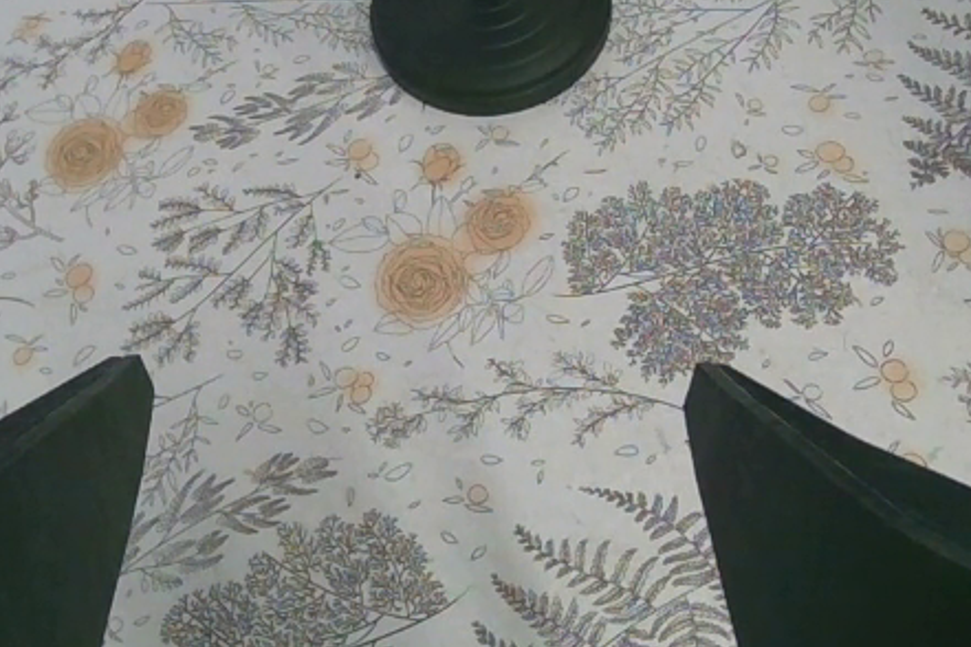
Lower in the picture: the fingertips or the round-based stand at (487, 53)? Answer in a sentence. The fingertips are lower in the picture.
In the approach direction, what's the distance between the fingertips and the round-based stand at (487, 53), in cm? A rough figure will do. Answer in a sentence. In the pointing direction, the distance still to close between the jaws and the round-based stand at (487, 53) is 26 cm.
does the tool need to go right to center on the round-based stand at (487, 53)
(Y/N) Y
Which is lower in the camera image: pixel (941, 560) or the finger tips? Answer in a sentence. Pixel (941, 560) is lower in the camera image.
